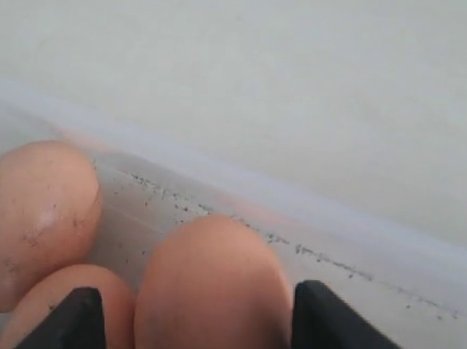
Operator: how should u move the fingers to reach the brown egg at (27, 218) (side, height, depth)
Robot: Shift 50mm left, 7mm up and 43mm forward.
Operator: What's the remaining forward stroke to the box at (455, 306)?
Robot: Something like 25mm.
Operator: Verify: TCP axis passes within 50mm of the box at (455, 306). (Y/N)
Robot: N
